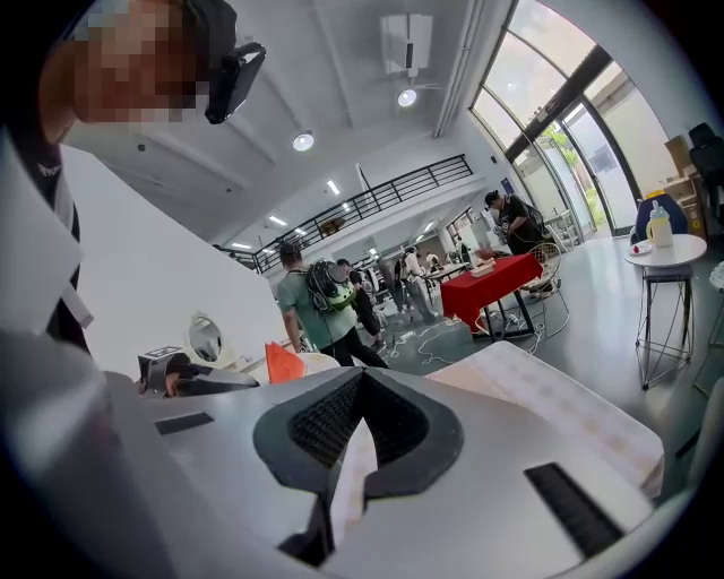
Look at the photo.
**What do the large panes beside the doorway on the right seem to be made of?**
Glass, in dark frames

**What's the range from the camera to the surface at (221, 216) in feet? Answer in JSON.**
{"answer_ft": 17}

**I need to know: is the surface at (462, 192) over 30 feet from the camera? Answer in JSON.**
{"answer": false}

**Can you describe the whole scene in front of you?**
I'm looking past my gripper into a bright, high-ceilinged room with a railed upper level and large windows on the right. Several people are standing around, some wearing backpacks, near a table with a red cloth and a small round white table. A person wearing a cap with a device on it is close by at the upper left, and there are cables on the grey floor.

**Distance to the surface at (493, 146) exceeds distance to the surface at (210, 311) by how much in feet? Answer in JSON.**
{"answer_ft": 4}

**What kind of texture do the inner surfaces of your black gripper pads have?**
A fine, bumpy grid-like texture

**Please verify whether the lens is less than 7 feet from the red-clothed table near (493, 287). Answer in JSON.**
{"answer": true}

